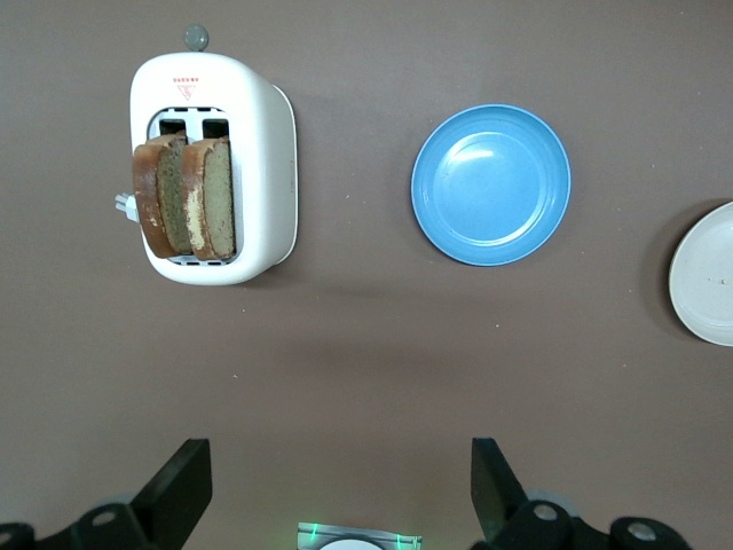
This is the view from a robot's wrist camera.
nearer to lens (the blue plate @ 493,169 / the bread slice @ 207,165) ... bread slice
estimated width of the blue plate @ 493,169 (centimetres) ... 19.6
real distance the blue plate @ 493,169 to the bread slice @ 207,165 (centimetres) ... 35.3
